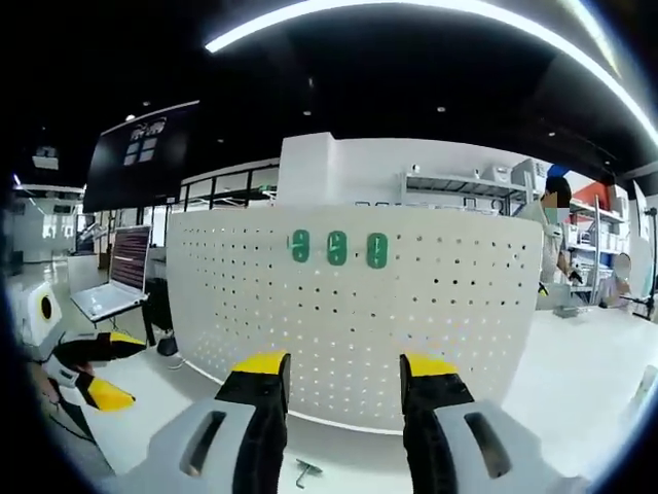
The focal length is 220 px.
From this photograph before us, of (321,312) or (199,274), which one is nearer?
(321,312)

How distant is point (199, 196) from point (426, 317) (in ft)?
17.47

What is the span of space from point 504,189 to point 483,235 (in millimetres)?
2517

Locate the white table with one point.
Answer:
(576, 360)

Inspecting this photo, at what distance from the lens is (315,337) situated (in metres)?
0.30

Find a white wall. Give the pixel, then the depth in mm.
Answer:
(350, 170), 2757 mm

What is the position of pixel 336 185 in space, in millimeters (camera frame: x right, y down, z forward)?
(-37, -888, 2796)

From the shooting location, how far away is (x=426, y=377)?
7.6cm

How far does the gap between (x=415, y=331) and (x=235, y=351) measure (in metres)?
0.31

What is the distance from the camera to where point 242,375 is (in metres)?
0.07

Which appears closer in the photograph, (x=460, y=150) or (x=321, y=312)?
(x=321, y=312)

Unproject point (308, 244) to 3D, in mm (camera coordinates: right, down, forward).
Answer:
(-41, -11, 291)

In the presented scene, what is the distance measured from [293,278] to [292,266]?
0.69 inches

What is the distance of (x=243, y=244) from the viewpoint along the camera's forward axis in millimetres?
321

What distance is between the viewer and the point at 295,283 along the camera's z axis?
0.30 meters

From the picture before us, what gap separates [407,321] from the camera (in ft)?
0.86

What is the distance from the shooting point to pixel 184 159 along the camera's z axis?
0.48 m

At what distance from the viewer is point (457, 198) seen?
2403 mm

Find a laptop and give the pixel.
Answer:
(118, 278)

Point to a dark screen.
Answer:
(139, 149)

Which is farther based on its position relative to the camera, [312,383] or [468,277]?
[312,383]
